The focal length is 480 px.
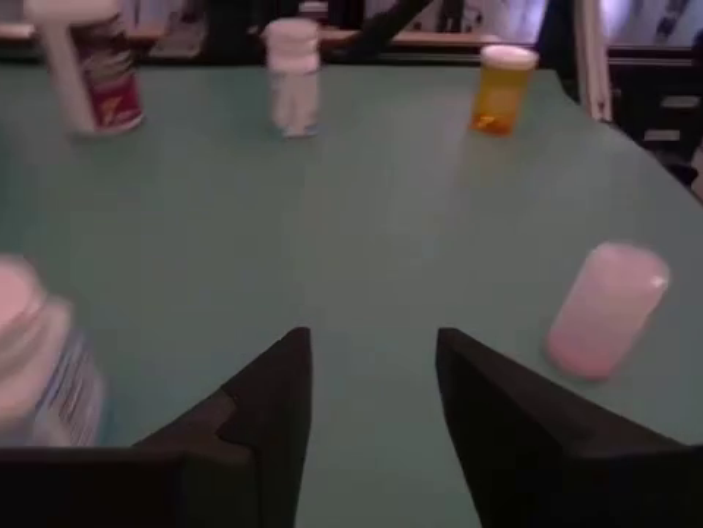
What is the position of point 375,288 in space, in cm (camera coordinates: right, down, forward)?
(1.3, 1.4, 27.1)

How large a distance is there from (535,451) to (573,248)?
27.7 centimetres

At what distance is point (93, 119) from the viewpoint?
36.9 centimetres

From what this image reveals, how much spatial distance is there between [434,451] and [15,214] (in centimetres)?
29.6

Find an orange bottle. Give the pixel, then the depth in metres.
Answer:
(504, 88), 0.401 metres

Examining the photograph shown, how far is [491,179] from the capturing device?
37.3cm

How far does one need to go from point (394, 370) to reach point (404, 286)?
0.061 m

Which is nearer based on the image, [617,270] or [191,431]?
[191,431]

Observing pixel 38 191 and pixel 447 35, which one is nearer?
pixel 38 191

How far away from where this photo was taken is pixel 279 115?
1.282 ft

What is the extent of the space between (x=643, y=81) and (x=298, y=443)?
642mm

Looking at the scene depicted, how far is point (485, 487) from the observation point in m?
0.081

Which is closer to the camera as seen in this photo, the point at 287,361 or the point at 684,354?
the point at 287,361

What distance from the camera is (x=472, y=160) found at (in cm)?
39.4

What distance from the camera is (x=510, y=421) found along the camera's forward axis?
7.1 centimetres

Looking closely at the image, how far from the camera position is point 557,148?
419mm

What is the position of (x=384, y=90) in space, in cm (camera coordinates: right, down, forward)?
(3.3, -17.7, 48.7)

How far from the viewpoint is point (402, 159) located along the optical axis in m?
0.388
